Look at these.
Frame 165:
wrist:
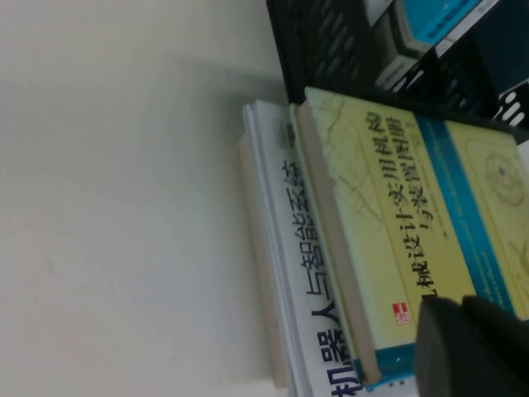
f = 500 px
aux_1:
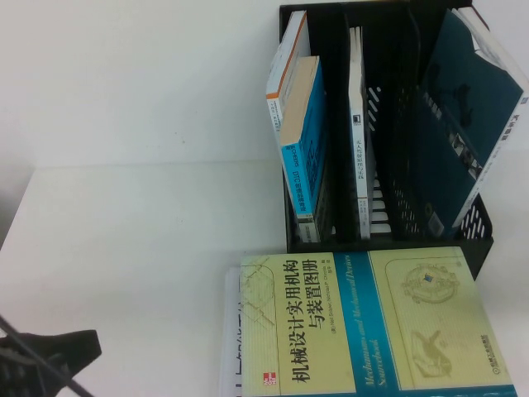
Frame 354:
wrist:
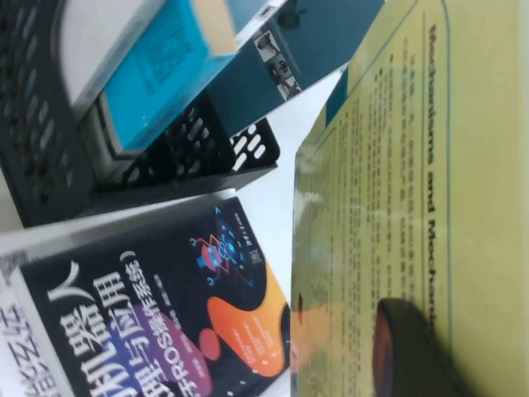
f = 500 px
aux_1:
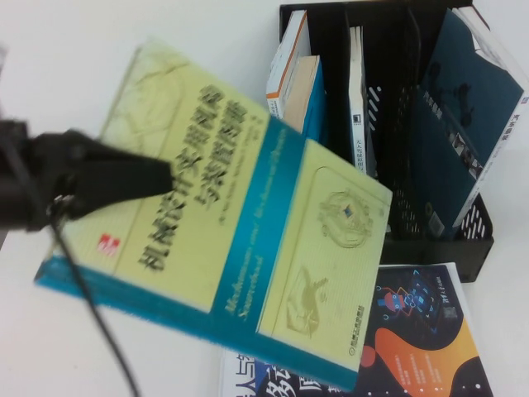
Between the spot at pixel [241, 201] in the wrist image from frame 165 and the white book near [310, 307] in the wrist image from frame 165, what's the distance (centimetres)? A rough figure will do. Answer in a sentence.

In the real scene, the spot at pixel [241, 201] in the wrist image from frame 165 and the white book near [310, 307] in the wrist image from frame 165 are separated by 10 centimetres, point to point.

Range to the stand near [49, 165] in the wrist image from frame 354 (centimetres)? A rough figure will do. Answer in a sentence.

From the lens, the stand near [49, 165] in the wrist image from frame 354 is about 36 centimetres away.

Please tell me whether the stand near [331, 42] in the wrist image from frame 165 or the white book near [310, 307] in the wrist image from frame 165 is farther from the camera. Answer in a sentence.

Checking the stand near [331, 42] in the wrist image from frame 165 against the white book near [310, 307] in the wrist image from frame 165, the farther from the camera turns out to be the stand.

